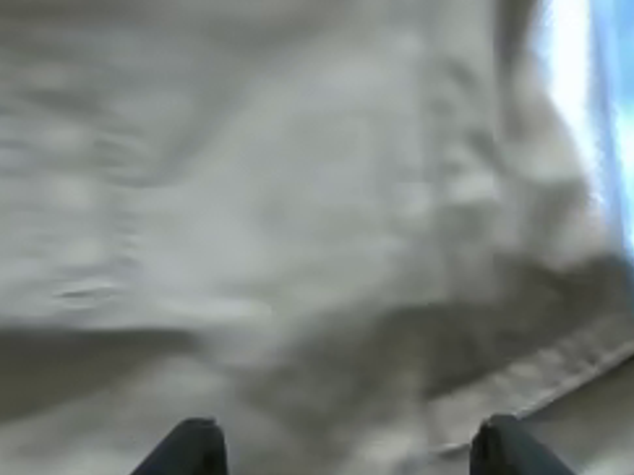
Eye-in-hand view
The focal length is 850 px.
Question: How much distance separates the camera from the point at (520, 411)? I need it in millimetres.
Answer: Roughly 228 millimetres

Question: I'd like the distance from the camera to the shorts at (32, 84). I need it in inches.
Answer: Roughly 6.8 inches

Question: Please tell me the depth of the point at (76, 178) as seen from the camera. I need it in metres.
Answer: Roughly 0.181 metres

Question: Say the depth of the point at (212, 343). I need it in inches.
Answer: Roughly 7.9 inches

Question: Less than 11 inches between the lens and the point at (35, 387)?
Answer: Yes

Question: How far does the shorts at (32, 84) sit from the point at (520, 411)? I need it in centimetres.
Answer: Roughly 14.7 centimetres

